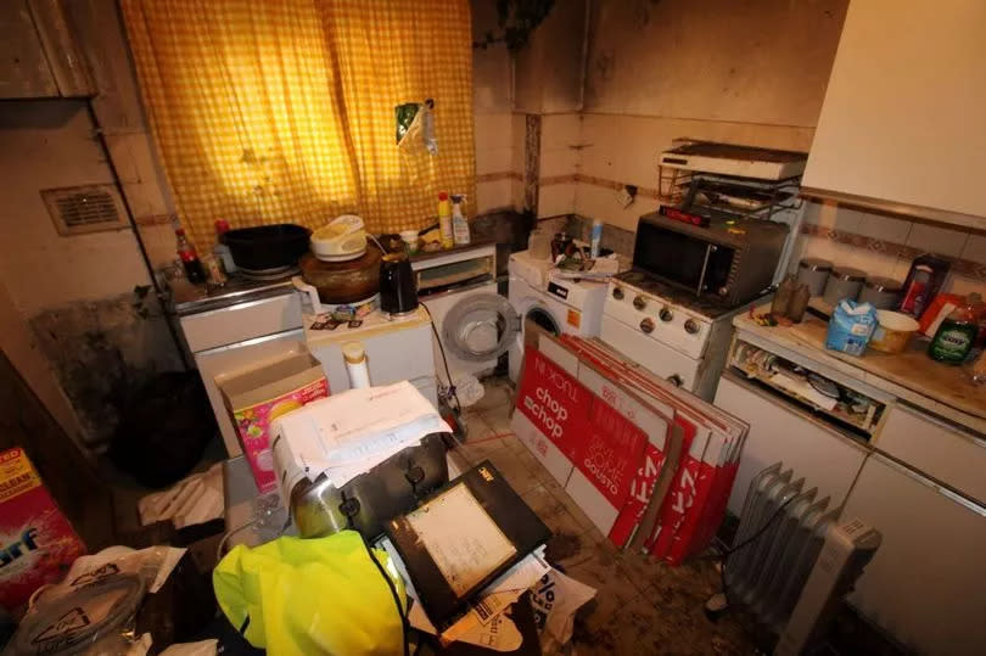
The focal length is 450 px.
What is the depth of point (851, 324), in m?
1.85
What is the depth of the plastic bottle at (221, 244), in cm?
265.8
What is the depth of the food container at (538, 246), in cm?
316.6
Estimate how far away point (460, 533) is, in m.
1.17
